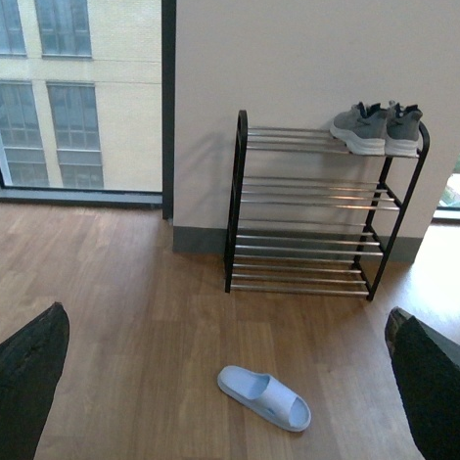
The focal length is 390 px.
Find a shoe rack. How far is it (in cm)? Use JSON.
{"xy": [338, 264], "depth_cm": 121.6}
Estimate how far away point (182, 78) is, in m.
0.992
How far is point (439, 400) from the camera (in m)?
0.079
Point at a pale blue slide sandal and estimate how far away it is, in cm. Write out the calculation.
Pixel: (259, 391)
Edges: (224, 368), (308, 423)
Size in pixels = sqrt((308 - 224)^2 + (423 - 368)^2) = 100 px
True size ≈ 19.3 cm
Distance from the camera = focal length * true size / size in pixels = 390 * 19.3 / 100 = 75.3 cm
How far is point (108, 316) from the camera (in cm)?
102.8
